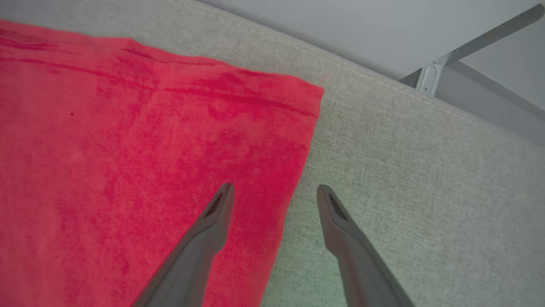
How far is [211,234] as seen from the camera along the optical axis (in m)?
0.079

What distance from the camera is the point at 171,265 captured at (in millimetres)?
63

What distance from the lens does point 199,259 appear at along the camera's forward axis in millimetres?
70

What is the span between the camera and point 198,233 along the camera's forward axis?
2.99 inches
